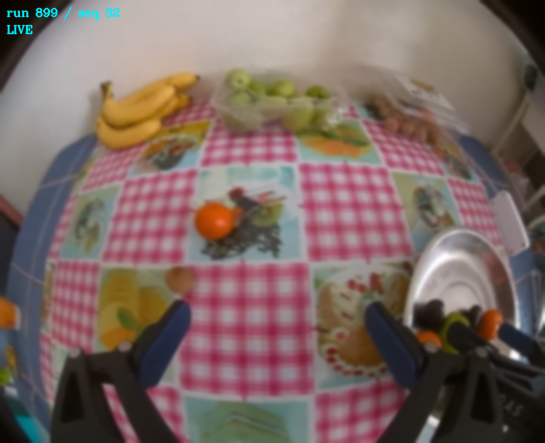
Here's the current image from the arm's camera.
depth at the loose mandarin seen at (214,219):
18cm
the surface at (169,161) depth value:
25cm
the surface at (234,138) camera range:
27cm
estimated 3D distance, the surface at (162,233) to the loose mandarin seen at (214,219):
8cm
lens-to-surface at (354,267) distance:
19cm
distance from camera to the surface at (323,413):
14cm
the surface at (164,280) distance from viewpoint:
19cm
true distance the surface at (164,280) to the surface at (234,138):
21cm
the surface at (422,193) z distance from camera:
23cm
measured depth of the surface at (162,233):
21cm
